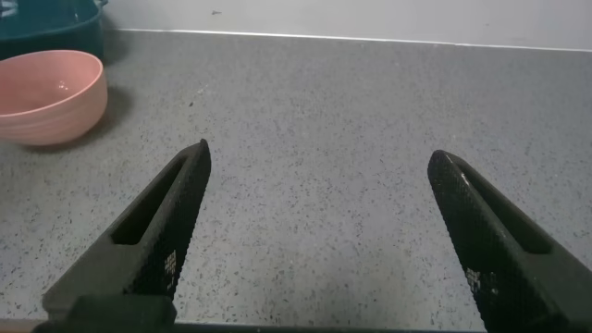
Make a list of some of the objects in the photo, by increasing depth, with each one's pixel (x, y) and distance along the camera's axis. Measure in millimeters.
pink bowl: [56, 96]; 404 mm
teal container: [26, 26]; 537 mm

